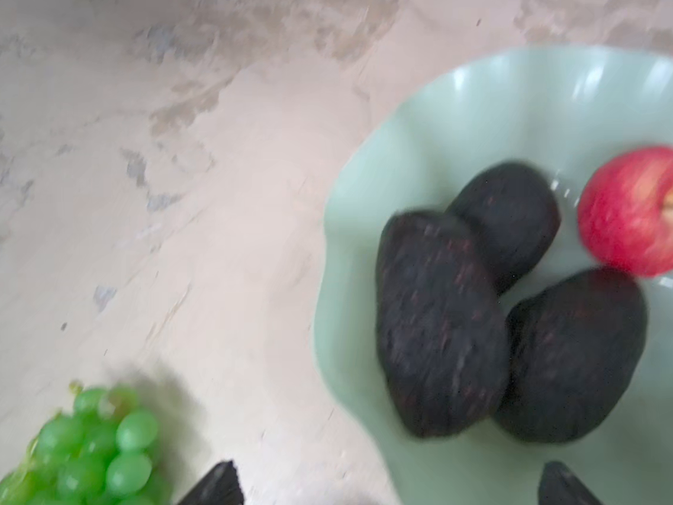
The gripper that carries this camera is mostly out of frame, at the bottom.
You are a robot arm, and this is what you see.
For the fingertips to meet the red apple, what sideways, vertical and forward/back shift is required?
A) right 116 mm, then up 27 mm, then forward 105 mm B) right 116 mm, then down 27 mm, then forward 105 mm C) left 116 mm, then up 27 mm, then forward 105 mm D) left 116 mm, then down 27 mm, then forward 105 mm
A)
